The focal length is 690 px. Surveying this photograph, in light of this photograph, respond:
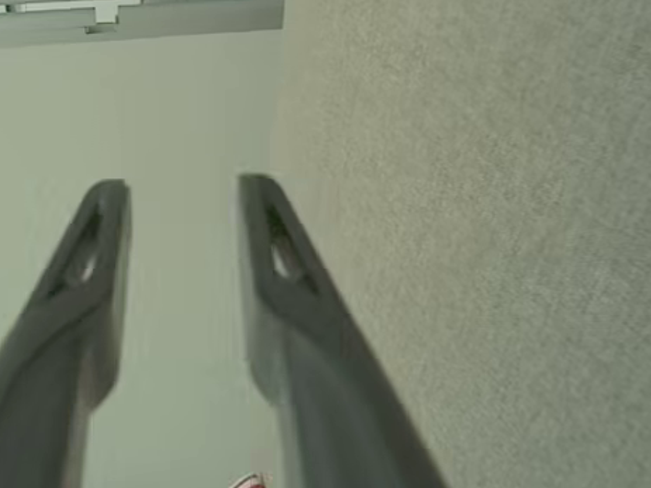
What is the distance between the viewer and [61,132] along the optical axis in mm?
749

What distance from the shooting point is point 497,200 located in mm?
219

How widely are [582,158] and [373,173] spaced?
119 mm

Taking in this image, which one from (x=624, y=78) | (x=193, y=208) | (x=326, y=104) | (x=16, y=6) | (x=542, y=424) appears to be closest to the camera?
(x=624, y=78)

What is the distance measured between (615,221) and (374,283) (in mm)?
135

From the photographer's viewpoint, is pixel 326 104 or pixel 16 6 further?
pixel 16 6

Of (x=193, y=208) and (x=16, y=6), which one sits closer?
(x=16, y=6)

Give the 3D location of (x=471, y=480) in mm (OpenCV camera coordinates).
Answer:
(45, 76, 256)

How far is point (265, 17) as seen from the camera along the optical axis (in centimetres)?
76.1

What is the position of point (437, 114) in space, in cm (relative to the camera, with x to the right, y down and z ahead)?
(3.7, -4.3, 24.2)

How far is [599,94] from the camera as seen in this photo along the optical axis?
0.18 m

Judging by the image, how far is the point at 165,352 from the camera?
1056 millimetres

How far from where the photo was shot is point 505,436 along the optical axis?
0.767 feet

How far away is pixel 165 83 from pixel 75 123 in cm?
11.3

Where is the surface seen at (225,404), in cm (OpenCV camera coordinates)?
(-16.4, 26.1, 117.7)

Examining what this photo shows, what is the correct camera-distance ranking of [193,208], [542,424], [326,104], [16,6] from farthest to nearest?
[193,208]
[16,6]
[326,104]
[542,424]

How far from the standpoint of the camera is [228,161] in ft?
2.81

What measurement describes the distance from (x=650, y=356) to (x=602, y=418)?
25 mm

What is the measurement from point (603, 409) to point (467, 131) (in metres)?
0.08

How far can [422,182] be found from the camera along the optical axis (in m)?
0.26

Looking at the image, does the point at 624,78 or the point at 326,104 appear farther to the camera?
the point at 326,104

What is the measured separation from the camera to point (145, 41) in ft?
2.37

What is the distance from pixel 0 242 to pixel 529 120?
2.477ft
